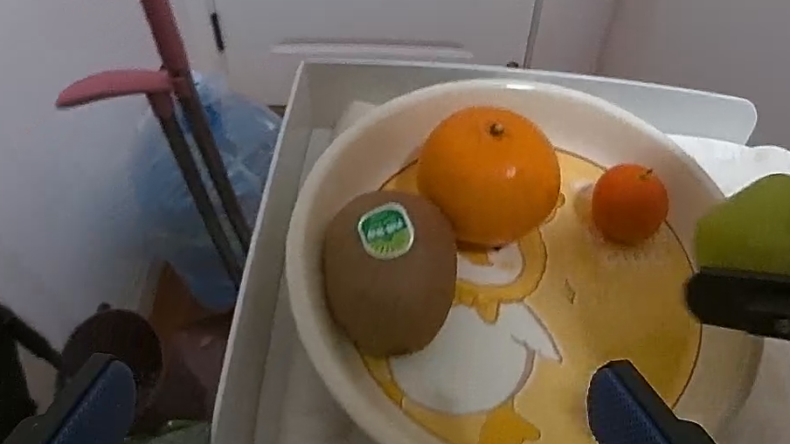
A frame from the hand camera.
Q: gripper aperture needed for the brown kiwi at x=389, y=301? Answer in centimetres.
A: 4.7 cm
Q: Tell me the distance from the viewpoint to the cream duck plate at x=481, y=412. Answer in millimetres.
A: 184 mm
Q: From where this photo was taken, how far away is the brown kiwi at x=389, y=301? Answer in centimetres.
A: 18.1 cm
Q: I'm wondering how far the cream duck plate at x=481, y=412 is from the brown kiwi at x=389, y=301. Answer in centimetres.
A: 5.5 cm
